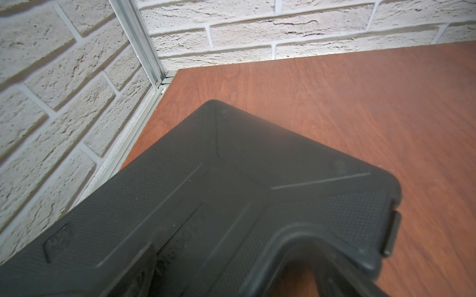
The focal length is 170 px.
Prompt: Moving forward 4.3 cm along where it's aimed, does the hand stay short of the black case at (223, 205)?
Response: No

